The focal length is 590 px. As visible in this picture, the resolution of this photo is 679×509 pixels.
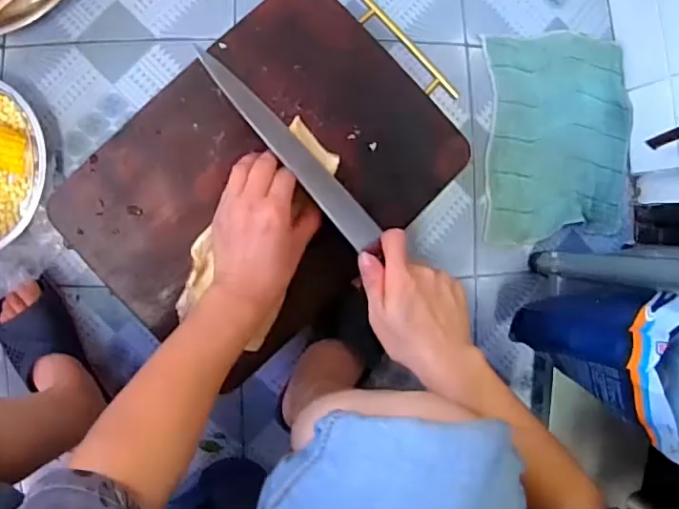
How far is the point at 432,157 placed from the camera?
1.875 ft

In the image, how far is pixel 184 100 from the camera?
0.53 m

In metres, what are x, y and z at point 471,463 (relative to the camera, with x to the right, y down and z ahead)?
(0.068, 0.107, 0.282)

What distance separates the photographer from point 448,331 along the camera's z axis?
1.582 ft

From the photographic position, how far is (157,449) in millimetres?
368

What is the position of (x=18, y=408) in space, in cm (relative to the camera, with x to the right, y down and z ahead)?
(-30.8, 16.1, 50.4)

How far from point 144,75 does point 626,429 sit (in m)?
0.82

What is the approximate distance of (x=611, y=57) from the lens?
786mm

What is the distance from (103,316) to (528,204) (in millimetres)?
576

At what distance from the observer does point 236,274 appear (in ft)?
1.53

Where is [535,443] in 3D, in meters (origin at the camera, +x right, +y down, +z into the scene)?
(0.152, 0.148, 0.421)

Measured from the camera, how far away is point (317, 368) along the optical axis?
2.247ft

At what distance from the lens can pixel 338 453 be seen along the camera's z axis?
30.5 centimetres

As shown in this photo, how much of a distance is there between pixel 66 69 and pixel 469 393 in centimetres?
59.0

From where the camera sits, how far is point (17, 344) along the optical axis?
2.037 ft
